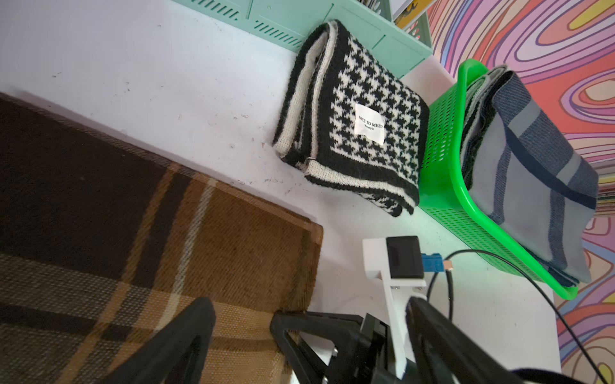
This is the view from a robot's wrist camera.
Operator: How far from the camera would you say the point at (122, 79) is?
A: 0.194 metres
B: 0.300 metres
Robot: A
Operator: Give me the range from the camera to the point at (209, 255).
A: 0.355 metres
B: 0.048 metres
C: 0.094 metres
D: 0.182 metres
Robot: D
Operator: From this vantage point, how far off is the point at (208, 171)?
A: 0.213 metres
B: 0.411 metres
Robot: A
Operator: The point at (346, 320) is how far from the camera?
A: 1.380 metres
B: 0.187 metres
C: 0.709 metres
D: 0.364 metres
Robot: B
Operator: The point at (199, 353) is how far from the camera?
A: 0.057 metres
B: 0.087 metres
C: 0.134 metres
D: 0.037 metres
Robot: B
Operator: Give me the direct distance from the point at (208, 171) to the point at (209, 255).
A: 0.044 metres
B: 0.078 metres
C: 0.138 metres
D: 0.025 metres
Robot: B
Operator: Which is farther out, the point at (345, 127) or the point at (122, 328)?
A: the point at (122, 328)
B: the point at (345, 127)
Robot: B
